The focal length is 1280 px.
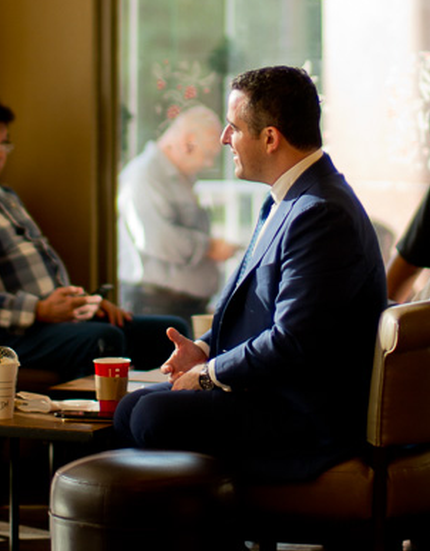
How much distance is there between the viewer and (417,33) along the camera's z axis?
5.08m

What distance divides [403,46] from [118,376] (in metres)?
2.31

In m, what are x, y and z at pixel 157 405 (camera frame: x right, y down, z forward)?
(-0.14, 0.31, 3.10)

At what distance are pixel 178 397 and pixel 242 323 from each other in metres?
0.26

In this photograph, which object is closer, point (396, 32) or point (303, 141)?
point (303, 141)

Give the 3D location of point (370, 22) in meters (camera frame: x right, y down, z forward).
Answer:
(0.63, -1.02, 5.11)

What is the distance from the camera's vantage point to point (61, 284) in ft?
15.9

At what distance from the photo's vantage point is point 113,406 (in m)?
3.36

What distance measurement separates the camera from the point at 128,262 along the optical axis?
17.6ft

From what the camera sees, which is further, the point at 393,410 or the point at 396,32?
the point at 396,32

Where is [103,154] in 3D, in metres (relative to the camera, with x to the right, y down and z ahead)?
(-0.46, -0.50, 5.25)

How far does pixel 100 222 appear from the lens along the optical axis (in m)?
5.26

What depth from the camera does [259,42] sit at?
5221 millimetres

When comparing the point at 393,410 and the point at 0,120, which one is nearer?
the point at 393,410

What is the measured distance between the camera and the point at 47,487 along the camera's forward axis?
189 inches

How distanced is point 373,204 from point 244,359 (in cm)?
227

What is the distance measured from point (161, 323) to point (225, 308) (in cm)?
169

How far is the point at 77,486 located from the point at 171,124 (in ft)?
8.94

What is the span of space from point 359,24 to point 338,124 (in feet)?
1.35

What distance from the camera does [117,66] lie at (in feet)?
17.2

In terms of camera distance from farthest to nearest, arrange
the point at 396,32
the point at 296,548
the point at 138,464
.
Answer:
1. the point at 396,32
2. the point at 296,548
3. the point at 138,464

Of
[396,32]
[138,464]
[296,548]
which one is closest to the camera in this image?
[138,464]

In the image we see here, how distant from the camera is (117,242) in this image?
17.5 feet
